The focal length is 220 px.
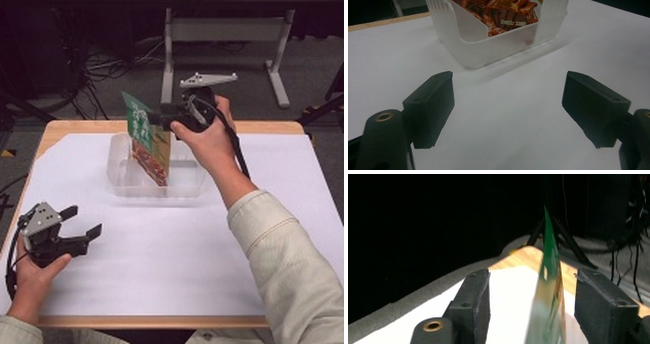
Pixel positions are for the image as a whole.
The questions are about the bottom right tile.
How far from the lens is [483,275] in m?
0.098

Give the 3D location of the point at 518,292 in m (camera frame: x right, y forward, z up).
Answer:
(0.040, 0.437, -0.066)

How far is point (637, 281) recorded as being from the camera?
126.0cm

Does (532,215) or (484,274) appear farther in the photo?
(532,215)

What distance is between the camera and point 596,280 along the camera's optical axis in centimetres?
8.8

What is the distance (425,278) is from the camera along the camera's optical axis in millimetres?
1371

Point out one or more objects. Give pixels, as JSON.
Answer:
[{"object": "packet", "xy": [548, 317]}]

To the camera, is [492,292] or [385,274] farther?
[385,274]

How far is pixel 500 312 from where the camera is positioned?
405mm

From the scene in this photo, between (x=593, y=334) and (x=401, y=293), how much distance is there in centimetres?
138.3

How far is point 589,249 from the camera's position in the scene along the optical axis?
159.2cm

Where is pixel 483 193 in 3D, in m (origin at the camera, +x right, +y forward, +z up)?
(-0.094, 1.383, 0.394)

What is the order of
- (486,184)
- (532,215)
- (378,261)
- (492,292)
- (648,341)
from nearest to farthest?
(648,341) < (492,292) < (378,261) < (486,184) < (532,215)

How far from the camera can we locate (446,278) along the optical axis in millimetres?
1422

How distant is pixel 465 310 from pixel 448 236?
1320 millimetres

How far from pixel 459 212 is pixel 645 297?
1139 mm

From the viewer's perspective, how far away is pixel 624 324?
70mm

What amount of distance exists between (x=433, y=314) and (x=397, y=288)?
3.156 feet
